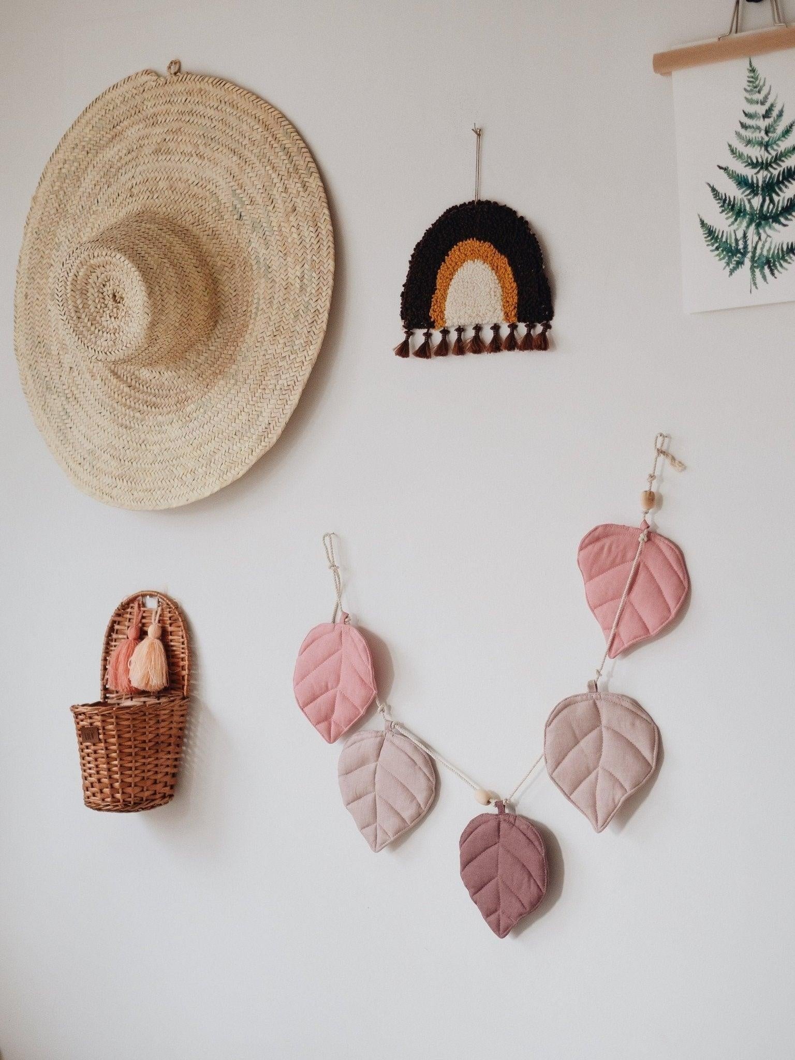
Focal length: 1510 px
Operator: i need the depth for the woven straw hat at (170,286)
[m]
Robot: 1.850
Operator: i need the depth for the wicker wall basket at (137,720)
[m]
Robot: 1.879
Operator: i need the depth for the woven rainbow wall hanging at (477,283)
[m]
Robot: 1.761
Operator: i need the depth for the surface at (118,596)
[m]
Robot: 2.018
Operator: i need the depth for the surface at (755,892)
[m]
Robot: 1.640
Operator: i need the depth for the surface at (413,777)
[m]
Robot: 1.792
